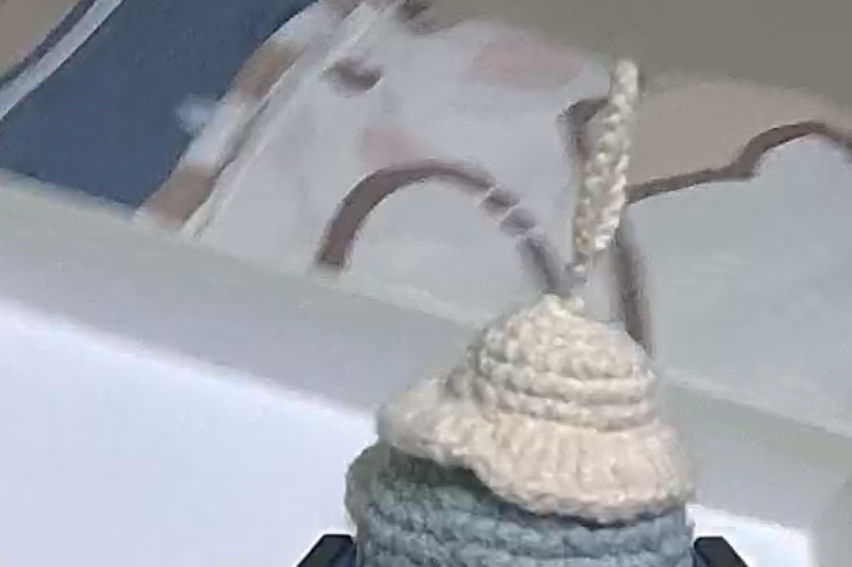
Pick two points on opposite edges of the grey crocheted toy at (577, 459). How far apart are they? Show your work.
Physical size ~ 3.9 cm
Edge pixels: (381, 436), (686, 472)
Size in pixels = sqrt((686 - 381)**2 + (472 - 436)**2) = 307 px
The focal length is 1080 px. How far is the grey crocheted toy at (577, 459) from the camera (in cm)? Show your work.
Distance from the camera = focal length * physical size / size in pixels = 1080 * 3.9 / 307 = 13.7 cm
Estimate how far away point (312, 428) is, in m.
0.325
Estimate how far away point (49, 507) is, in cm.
27.6
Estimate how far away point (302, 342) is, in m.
0.318
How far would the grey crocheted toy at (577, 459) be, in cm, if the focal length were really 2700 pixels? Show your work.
Distance from the camera = focal length * physical size / size in pixels = 2700 * 3.9 / 307 = 34.3 cm
